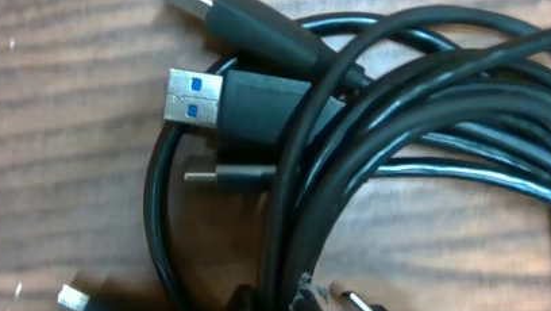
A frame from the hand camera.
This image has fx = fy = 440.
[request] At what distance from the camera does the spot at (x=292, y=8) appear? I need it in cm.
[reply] 11.0 cm.
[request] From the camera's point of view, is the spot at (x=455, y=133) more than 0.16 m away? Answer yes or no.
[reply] No.
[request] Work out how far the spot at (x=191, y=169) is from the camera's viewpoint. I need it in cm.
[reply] 10.5 cm.
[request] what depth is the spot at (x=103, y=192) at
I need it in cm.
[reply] 10.6 cm.
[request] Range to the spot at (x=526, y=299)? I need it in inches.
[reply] 4.4 in.
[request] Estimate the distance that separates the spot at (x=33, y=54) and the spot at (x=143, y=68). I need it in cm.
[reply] 2.6 cm.
